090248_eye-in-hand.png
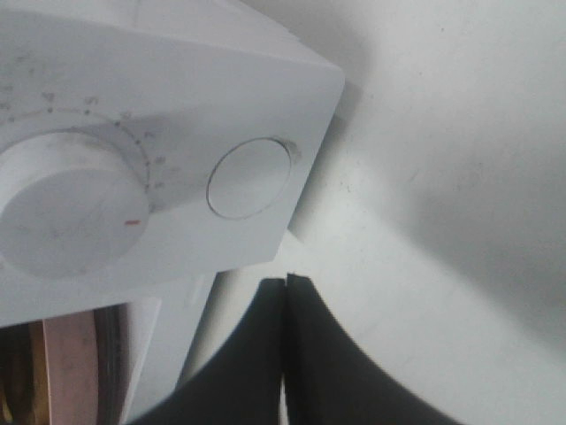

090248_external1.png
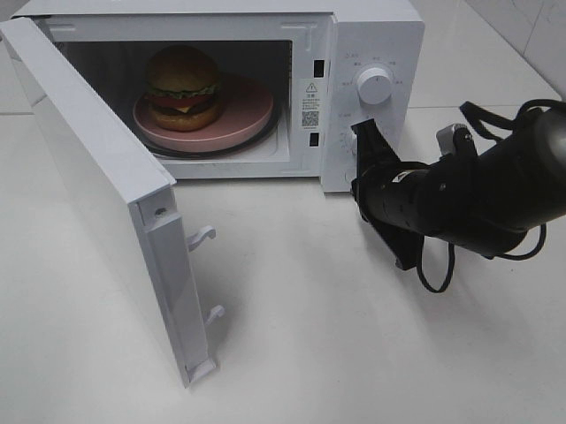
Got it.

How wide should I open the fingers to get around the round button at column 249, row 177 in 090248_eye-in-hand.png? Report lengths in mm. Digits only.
35
